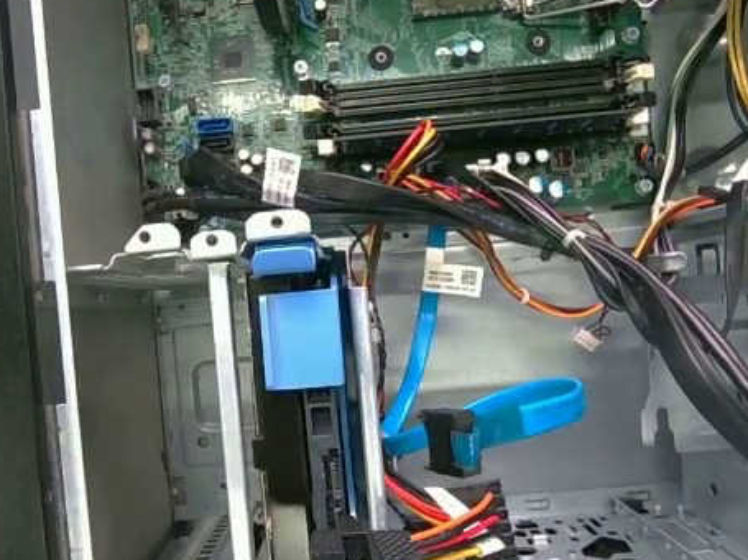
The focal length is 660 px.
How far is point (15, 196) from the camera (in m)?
0.162
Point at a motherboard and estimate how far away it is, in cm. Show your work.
Pixel: (309, 33)
Edge pixels: (135, 59), (643, 59)
Size in pixels = 643 − 135 = 508 px
True size ≈ 23.9 cm
Depth = focal length × true size / size in pixels = 660 × 23.9 / 508 = 31.1 cm
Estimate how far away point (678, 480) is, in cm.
32.2
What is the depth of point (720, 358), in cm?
21.7
